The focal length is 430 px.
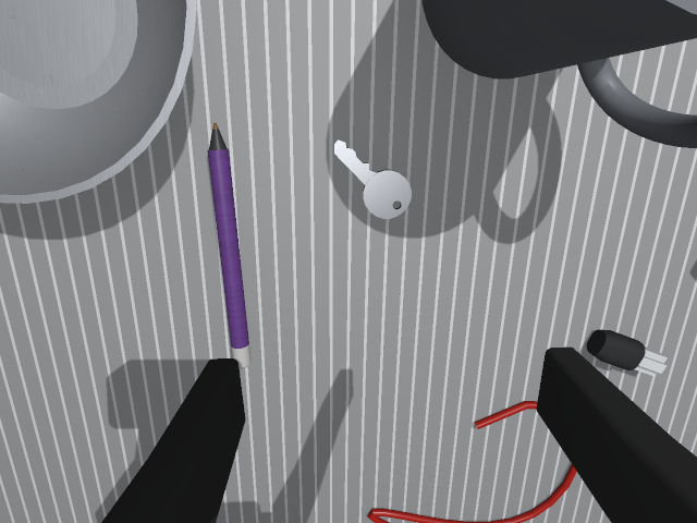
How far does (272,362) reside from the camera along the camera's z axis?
0.221 m

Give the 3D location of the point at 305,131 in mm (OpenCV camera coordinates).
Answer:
(-19, -56, 186)

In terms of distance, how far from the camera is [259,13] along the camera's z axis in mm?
172

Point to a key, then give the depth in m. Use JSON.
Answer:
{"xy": [377, 184], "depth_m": 0.191}

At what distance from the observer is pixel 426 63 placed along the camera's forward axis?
0.180 metres

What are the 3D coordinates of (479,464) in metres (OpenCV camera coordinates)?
(0.075, 0.117, 0.247)

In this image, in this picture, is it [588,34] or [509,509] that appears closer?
[588,34]

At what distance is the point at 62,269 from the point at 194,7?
13.7cm

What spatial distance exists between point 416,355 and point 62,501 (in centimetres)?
21.8

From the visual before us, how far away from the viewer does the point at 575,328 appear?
0.727ft

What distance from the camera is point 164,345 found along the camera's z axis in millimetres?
216

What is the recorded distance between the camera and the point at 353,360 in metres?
0.223

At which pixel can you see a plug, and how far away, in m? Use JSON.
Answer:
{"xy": [625, 352], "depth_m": 0.212}

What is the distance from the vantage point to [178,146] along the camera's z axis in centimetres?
18.6

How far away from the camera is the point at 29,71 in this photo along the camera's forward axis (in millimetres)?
171

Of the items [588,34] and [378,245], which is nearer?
[588,34]

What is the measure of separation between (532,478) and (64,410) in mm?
262

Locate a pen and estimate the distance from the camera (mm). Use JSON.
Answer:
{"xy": [229, 246], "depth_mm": 192}

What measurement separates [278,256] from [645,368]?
0.193 meters

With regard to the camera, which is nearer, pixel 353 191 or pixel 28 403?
pixel 353 191
